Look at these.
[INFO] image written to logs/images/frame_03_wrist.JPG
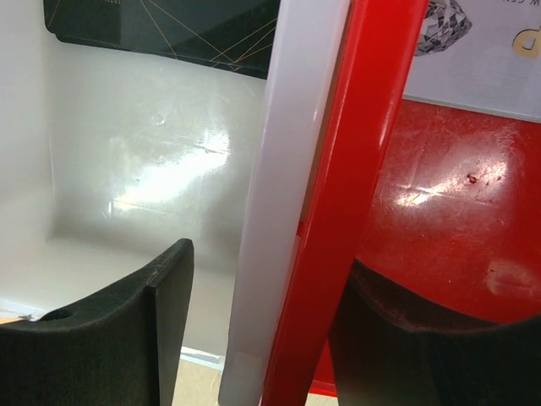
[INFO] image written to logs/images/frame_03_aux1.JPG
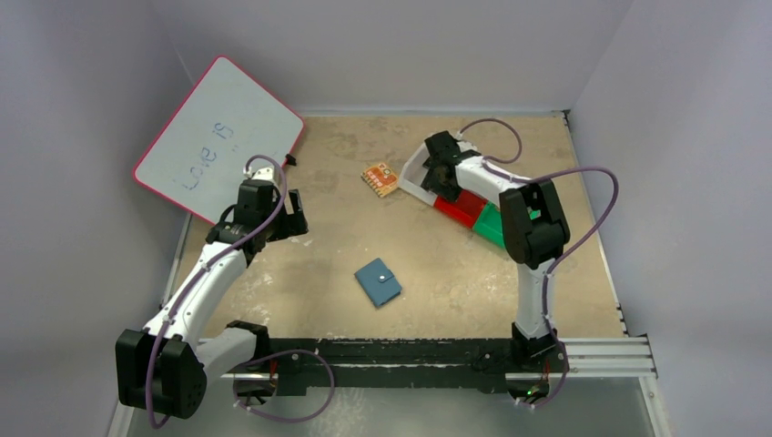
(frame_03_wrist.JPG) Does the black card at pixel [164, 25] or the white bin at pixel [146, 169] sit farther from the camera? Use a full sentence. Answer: Of the two, the black card at pixel [164, 25] and the white bin at pixel [146, 169], the farther is the white bin.
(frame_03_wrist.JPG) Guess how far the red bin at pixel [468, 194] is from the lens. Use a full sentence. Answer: The red bin at pixel [468, 194] lies at roughly 6.2 inches from the camera.
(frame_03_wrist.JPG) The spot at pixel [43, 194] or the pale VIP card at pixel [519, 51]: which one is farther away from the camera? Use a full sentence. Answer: Comparing the pale VIP card at pixel [519, 51] and the spot at pixel [43, 194], the more distant object is the spot at pixel [43, 194].
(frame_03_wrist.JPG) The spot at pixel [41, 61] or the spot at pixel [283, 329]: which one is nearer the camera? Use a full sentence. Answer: Between the spot at pixel [41, 61] and the spot at pixel [283, 329], the one closer to the camera is the spot at pixel [283, 329].
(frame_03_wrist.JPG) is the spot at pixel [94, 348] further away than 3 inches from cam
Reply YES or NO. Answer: NO
